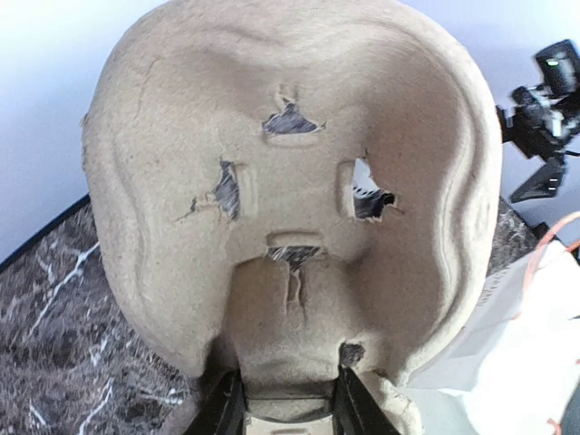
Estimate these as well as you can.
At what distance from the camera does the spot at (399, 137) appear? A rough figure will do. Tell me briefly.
Estimated at 3 inches.
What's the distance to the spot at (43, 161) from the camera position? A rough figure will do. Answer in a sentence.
The depth is 15 inches.
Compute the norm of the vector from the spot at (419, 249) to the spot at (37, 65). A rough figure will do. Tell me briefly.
Around 18 inches.
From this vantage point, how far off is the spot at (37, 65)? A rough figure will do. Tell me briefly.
Somewhere near 11 inches.
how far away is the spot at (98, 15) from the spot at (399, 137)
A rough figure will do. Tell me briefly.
17 inches or so.
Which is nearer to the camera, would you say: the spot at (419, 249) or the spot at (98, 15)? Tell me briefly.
The spot at (419, 249), by the look of it.
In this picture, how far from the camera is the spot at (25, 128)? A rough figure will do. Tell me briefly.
Approximately 13 inches.
